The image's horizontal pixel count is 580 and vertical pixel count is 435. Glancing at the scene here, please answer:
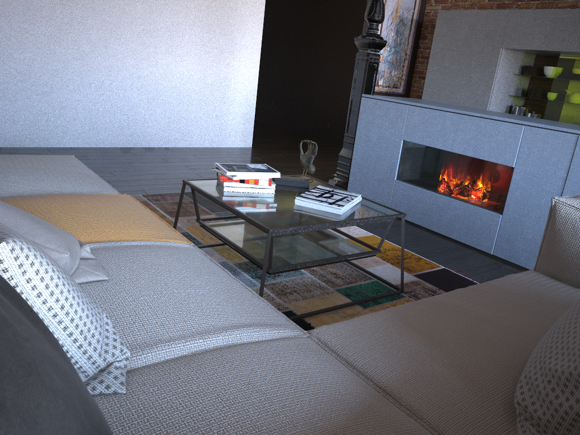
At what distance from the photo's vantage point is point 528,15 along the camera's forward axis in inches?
202

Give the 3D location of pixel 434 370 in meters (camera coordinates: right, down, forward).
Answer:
(0.32, 0.33, 1.12)

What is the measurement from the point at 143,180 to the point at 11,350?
3.51m

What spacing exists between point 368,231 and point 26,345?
2.88 metres

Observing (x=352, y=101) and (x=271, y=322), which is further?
(x=352, y=101)

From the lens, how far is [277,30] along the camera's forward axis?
790cm

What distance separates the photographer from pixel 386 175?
12.4 feet

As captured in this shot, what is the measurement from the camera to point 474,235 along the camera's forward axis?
3.23 meters

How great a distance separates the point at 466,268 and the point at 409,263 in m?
0.35

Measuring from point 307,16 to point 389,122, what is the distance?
4247 millimetres

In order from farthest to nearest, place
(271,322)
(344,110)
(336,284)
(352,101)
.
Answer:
(344,110) > (352,101) > (336,284) > (271,322)

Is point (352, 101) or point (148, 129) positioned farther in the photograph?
point (148, 129)

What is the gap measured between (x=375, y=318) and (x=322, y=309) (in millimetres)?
762

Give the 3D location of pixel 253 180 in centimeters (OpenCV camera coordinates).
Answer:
(-17, -19, 231)

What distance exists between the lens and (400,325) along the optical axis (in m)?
1.32

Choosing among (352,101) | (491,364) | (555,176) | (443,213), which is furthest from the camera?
(352,101)

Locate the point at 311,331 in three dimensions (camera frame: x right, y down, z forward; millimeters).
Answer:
(56, 282, 1286)

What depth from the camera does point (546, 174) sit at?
2823 mm

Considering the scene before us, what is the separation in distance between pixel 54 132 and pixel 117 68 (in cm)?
85

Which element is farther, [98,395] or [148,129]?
[148,129]

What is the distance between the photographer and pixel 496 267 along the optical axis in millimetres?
2974

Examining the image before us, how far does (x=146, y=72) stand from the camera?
5.00 m

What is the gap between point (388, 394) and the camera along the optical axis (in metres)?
1.07
